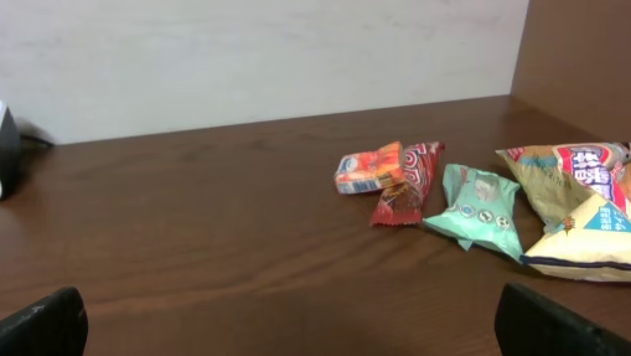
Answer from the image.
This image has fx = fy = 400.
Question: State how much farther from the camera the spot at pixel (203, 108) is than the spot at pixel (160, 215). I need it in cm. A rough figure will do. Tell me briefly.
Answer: 17 centimetres.

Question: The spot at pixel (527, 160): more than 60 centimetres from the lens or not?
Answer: no

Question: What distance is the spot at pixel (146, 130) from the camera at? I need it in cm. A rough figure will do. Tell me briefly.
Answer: It's about 57 centimetres away.

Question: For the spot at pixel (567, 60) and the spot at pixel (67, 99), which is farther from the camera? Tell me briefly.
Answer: The spot at pixel (567, 60), by depth.

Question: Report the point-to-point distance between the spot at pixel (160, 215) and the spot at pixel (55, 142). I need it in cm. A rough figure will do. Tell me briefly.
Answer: It comes to 26 centimetres.

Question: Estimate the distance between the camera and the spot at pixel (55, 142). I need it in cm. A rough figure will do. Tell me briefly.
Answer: The spot at pixel (55, 142) sits about 54 centimetres away.

